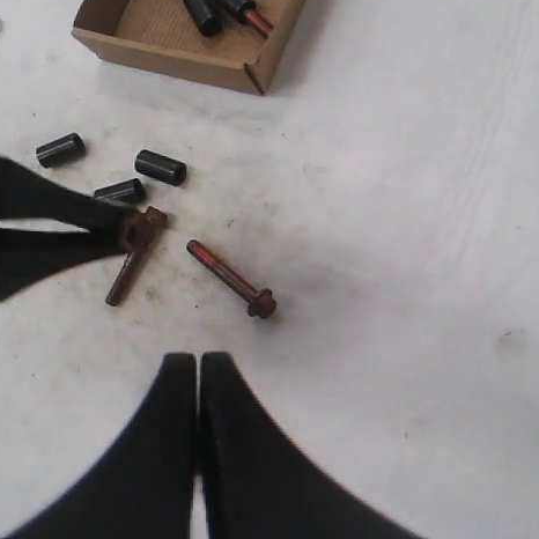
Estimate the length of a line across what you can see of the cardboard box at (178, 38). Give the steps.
True size ≈ 15.9 cm
Endpoints: (76, 38), (288, 38)
Size in pixels = 288 - 76 = 212 px
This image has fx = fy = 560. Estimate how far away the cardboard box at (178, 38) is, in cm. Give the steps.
Depth = focal length · true size / size in pixels = 560 · 15.9 / 212 = 42.0 cm
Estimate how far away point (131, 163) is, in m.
0.42
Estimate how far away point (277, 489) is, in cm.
6.9
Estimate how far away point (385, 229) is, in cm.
34.0
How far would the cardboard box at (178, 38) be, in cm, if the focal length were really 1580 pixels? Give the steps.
Depth = focal length · true size / size in pixels = 1580 · 15.9 / 212 = 118.5 cm
